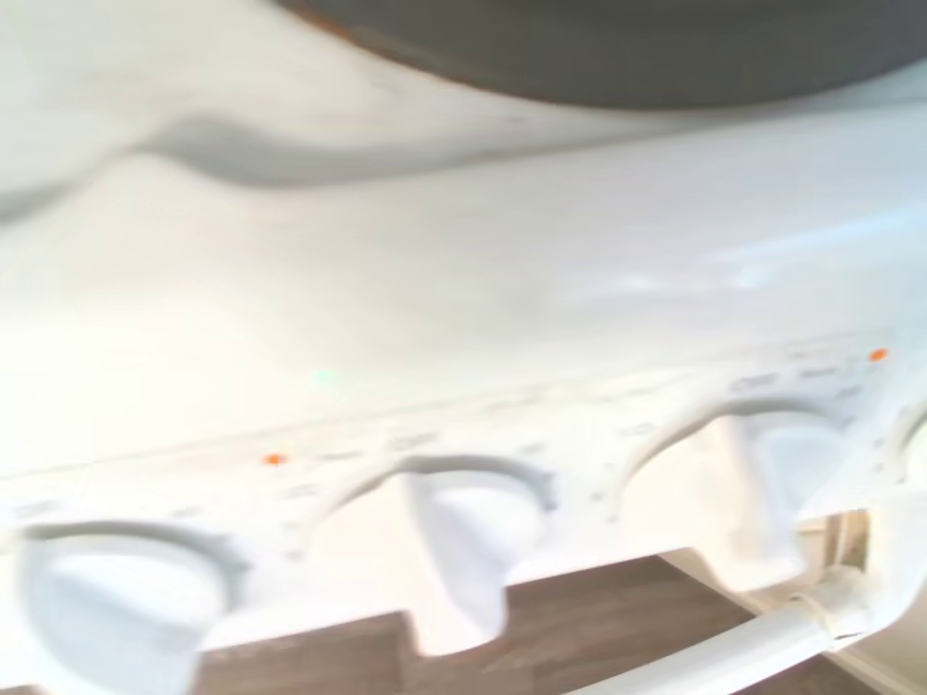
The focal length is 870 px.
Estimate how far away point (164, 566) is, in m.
0.17
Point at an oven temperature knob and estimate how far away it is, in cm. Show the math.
Location: (120, 604)
Edges: (18, 609), (229, 609)
Size in pixels = 229 - 18 = 211 px
True size ~ 4.2 cm
Distance from the camera = focal length * true size / size in pixels = 870 * 4.2 / 211 = 17.3 cm
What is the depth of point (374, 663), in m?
1.03
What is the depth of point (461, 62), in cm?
15.2
